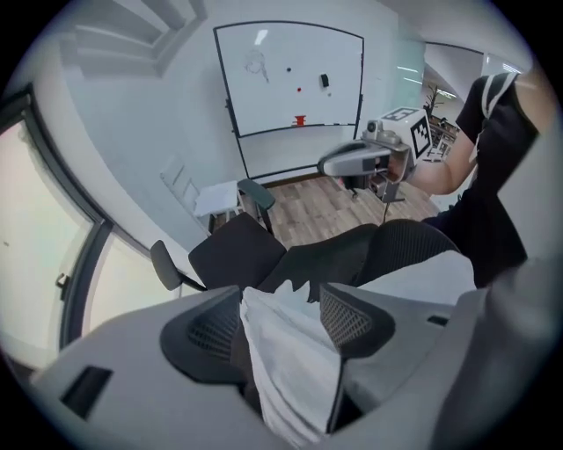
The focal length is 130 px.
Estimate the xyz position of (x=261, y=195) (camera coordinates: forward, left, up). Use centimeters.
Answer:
(64.1, 10.0, 13.0)

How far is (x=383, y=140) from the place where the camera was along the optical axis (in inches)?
6.32

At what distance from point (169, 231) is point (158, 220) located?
0.105m

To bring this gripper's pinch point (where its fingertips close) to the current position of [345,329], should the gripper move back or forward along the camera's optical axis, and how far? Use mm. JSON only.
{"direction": "back", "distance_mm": 45}

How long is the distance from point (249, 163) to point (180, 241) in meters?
1.114

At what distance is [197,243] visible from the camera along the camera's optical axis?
3.352 feet

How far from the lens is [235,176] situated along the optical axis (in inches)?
60.66

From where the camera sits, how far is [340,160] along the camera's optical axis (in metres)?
0.168

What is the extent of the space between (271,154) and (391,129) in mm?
1471

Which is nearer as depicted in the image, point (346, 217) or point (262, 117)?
point (262, 117)

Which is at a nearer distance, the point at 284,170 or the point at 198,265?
the point at 198,265

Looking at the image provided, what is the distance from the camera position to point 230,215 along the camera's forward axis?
157.6 cm

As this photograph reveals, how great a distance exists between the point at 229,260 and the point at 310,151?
1.509m

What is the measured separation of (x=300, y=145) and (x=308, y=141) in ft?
0.344

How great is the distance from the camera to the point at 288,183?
1882mm

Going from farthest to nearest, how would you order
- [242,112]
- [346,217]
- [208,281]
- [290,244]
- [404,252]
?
[346,217]
[290,244]
[242,112]
[208,281]
[404,252]

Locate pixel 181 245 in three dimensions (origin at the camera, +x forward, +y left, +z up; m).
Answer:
(0.779, 0.688, -0.163)

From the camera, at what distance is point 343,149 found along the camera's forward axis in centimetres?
19.6

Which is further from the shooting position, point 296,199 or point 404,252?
point 296,199

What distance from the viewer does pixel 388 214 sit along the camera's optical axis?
1.391 metres

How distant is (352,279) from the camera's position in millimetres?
241

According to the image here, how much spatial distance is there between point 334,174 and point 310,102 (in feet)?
3.994

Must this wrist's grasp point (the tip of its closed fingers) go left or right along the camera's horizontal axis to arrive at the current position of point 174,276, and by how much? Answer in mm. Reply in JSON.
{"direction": "left", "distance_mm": 409}

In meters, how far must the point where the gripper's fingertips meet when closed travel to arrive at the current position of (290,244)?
1.187

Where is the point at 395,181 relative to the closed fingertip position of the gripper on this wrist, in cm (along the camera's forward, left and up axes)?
(6.1, -17.4, 11.9)

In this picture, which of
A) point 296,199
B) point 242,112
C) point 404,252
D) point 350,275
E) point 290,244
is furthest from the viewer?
point 296,199

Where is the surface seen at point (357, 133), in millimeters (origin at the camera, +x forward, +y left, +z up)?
(1374, -960, 1133)
